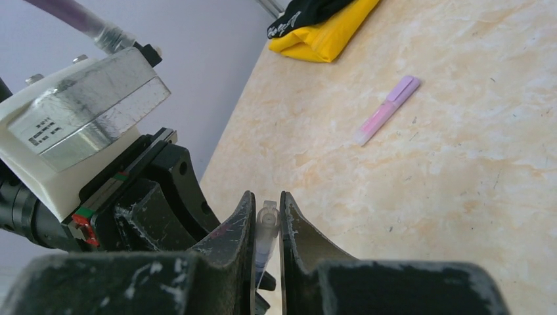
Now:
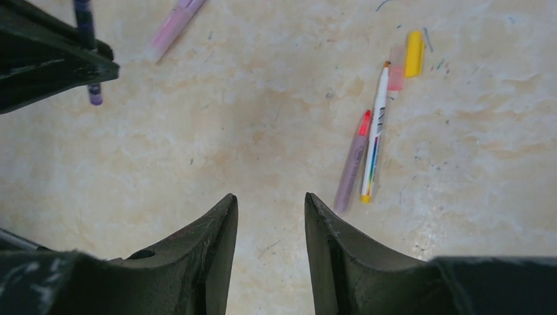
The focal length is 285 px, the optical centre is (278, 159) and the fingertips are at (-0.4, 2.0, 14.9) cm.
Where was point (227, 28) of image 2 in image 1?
[432, 112]
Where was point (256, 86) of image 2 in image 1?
[466, 156]
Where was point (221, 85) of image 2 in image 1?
[425, 159]
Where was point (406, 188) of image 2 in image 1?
out of view
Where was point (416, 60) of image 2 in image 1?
out of view
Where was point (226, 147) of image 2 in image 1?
[432, 215]
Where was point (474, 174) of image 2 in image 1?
out of view
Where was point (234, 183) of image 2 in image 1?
[442, 254]
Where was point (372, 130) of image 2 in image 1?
out of view
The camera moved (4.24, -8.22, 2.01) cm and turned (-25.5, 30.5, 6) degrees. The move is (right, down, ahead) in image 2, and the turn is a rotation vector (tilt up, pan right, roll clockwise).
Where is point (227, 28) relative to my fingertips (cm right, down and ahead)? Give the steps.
In image 1: (432, 112)
Lens distortion: small
Corrected for the turn = (432, 112) rotated by (25.5, -30.5, -6) degrees = (264, -34)
Shift in y = -34 - 28 = -62 px
Pixels from centre = -34 - 159 = -193 px
Depth = (focal length × move down - pixels from centre × move ahead) / shift = (285 × (-8.22) - (-193) × 2.01) / (-62) = (-2342.7 - (-387.93)) / (-62) = -1954.77 / (-62) = 31.5 cm
Right of the camera = (x - centre x) × depth / focal length = (227 - 278) × 31.5 / 285 = -5.6 cm
Down from the camera = (y - centre y) × depth / focal length = (28 - 159) × 31.5 / 285 = -14.5 cm
Offset = (right, down, depth) - fingertips = (-5.6, -14.5, 31.5) - (-0.4, 2.0, 14.9) = (-5.2, -16.5, 16.6) cm
Would closing now pinch that exact spot? no
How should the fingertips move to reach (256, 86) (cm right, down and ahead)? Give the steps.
In image 1: (466, 156)
Lens distortion: small
Corrected for the turn = (466, 156) rotated by (25.5, -30.5, -6) degrees = (293, 18)
Shift in y = 18 - 86 = -68 px
Pixels from centre = 18 - 159 = -141 px
Depth = (focal length × move down - pixels from centre × move ahead) / shift = (285 × (-8.22) - (-141) × 2.01) / (-68) = (-2342.7 - (-283.41)) / (-68) = -2059.29 / (-68) = 30.3 cm
Right of the camera = (x - centre x) × depth / focal length = (256 - 278) × 30.3 / 285 = -2.3 cm
Down from the camera = (y - centre y) × depth / focal length = (86 - 159) × 30.3 / 285 = -7.8 cm
Offset = (right, down, depth) - fingertips = (-2.3, -7.8, 30.3) - (-0.4, 2.0, 14.9) = (-1.9, -9.8, 15.4) cm
Would closing now pinch that exact spot? no
